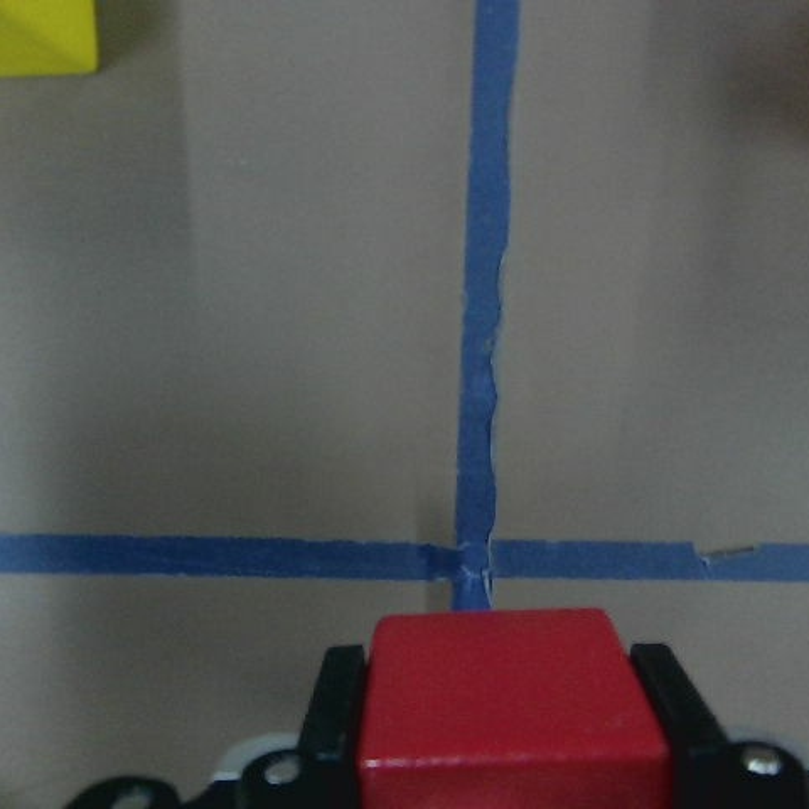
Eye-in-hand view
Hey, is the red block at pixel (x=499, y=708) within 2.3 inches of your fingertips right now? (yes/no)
yes
